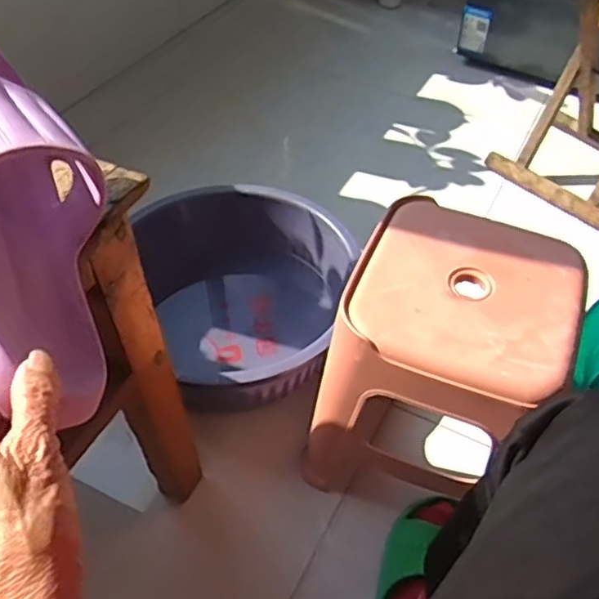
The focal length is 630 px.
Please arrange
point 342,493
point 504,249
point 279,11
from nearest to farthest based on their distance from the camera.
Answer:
1. point 504,249
2. point 342,493
3. point 279,11

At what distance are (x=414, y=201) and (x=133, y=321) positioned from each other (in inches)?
14.10

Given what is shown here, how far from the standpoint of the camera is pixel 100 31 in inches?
82.04

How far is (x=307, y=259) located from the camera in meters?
1.034

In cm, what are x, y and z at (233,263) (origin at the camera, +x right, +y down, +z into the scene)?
(-11.0, -6.1, 107.6)

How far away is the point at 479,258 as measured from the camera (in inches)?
27.20

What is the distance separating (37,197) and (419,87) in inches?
49.58

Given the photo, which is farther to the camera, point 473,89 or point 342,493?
point 473,89

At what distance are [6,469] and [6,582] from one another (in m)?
0.044

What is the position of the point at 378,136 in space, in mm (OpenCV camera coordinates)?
(180, -364, 1399)

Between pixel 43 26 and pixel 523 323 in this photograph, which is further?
pixel 43 26

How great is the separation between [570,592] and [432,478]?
391mm

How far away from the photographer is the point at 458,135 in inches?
54.27

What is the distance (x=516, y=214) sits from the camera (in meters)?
1.243

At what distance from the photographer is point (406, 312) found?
0.640 meters

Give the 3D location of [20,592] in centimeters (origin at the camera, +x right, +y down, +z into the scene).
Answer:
(-10.9, 11.6, 25.5)

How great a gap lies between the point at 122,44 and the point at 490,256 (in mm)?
1796

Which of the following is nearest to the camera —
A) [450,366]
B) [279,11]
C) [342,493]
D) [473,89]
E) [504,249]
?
[450,366]

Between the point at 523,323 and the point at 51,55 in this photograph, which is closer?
the point at 523,323

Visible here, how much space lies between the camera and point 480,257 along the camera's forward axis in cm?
69.3

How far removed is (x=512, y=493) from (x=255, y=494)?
0.481 metres

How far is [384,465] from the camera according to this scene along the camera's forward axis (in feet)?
2.422

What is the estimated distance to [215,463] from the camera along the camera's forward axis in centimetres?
85.0
